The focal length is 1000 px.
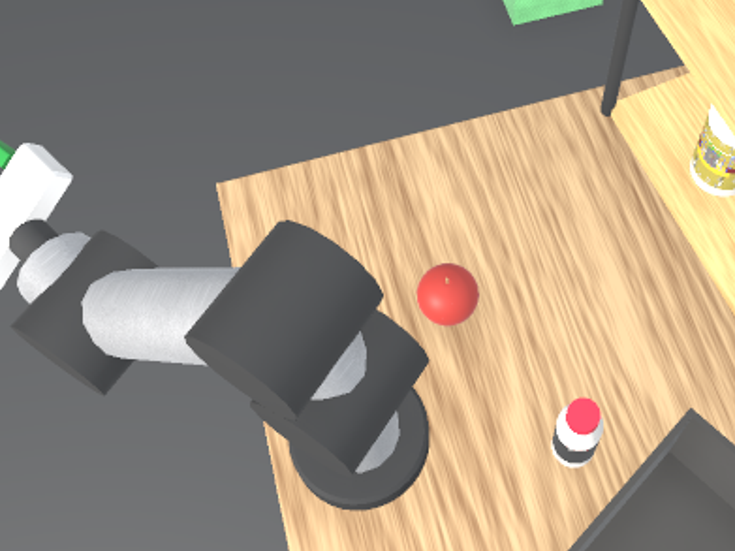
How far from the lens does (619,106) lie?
1.116 meters

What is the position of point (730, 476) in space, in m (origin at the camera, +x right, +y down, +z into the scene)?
(0.325, 0.181, 0.886)

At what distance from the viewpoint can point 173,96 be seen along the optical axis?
2.294 meters

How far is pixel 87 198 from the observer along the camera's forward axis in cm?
220.3

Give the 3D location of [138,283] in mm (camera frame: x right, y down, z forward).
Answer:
(-187, 4, 858)

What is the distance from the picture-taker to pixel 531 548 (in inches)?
37.23

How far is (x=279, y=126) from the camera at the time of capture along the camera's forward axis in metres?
2.236

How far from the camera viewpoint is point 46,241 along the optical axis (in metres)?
0.968

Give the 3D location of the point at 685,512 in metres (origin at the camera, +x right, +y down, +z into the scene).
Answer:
(0.300, 0.223, 0.940)

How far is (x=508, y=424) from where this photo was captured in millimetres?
994

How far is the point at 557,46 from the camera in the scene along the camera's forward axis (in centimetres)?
226.1

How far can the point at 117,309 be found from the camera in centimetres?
86.0
